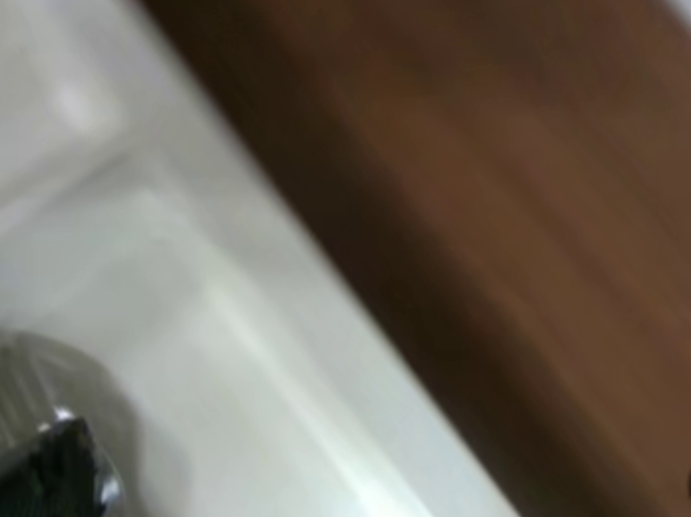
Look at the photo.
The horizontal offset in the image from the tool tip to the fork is 11 cm to the left.
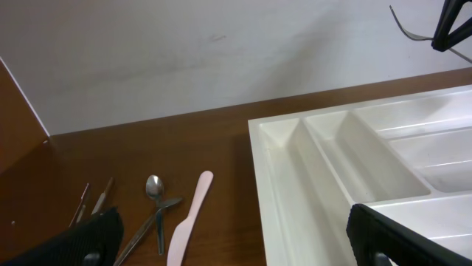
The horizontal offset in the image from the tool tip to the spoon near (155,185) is 13 cm to the left.
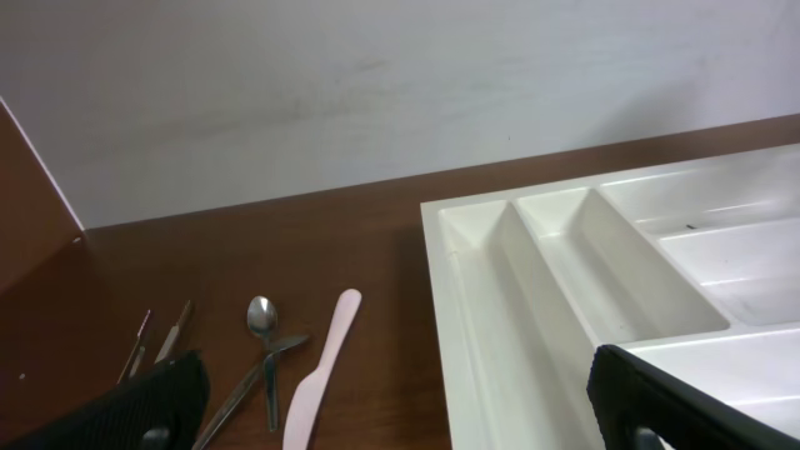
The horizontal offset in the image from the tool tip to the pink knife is 7 cm to the left.
